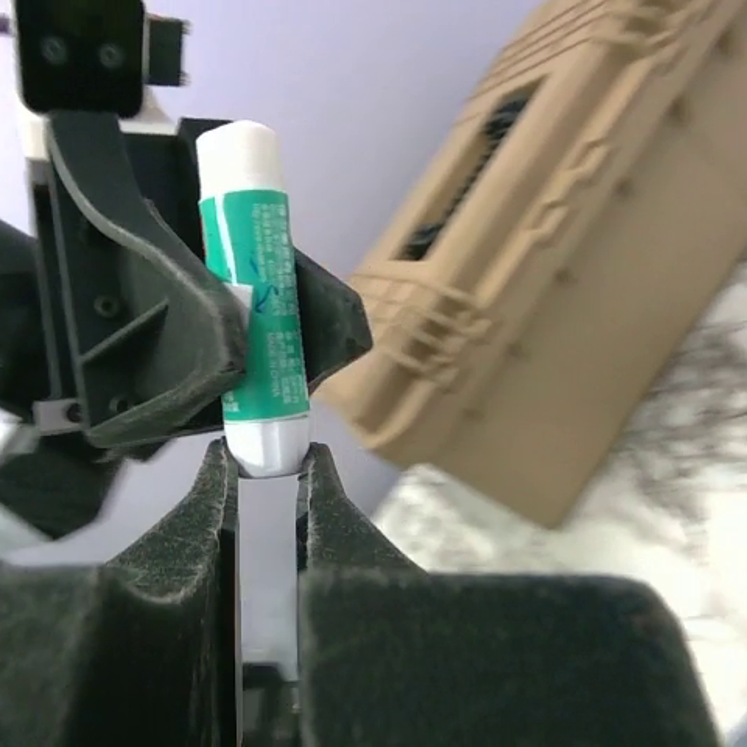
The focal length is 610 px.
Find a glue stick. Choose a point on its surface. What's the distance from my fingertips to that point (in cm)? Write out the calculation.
Where the fingertips would meet: pixel (282, 458), depth ~ 14.9 cm
Glue stick: pixel (245, 201), depth ~ 12.6 cm
Forward = object depth - fingertip depth = 12.6 - 14.9 = -2.3 cm
Right of the fingertips ~ -0.7 cm
Down from the fingertips ~ -5.6 cm
Total distance = sqrt(forward**2 + right**2 + down**2) = sqrt((-2.3)**2 + (-0.7)**2 + (-5.6)**2) = 6.1 cm
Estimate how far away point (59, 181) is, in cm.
18.4
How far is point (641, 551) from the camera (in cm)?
42.4
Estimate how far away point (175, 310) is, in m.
0.143
